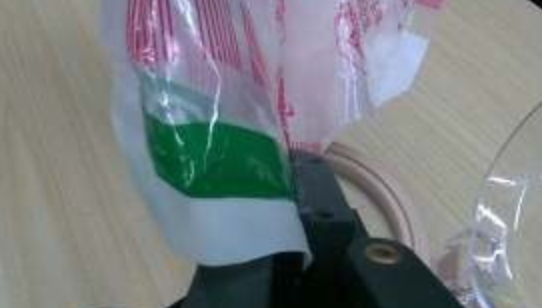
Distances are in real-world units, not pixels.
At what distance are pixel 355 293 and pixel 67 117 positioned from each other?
249mm

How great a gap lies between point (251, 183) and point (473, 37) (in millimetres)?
413

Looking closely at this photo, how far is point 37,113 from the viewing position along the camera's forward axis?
0.876 ft

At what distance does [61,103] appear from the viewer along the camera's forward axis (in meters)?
0.276

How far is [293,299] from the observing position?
0.081 meters

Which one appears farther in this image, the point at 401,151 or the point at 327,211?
the point at 401,151

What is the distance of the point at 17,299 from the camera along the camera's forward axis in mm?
196

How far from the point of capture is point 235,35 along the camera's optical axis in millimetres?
84

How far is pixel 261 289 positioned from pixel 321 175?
2.06 inches

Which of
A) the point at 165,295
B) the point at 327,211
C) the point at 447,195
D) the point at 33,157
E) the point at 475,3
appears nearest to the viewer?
the point at 327,211

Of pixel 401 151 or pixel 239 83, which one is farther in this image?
pixel 401 151

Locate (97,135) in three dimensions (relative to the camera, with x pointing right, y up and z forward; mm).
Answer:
(-109, 12, 265)

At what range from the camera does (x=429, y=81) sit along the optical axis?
0.367 meters

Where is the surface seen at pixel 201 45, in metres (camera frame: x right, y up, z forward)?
(-0.013, 0.020, 0.078)

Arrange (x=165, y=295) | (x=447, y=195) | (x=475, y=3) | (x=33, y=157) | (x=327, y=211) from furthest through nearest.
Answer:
(x=475, y=3), (x=447, y=195), (x=33, y=157), (x=165, y=295), (x=327, y=211)

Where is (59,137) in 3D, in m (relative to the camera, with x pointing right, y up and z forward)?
(-0.131, 0.010, 0.259)

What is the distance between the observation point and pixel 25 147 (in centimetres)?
24.9

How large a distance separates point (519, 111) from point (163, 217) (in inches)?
14.40

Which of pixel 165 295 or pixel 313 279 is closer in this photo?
pixel 313 279

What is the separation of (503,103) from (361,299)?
0.353m

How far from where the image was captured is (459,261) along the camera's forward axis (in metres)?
0.140

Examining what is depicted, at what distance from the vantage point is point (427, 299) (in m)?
0.065

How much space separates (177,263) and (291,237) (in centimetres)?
15.9
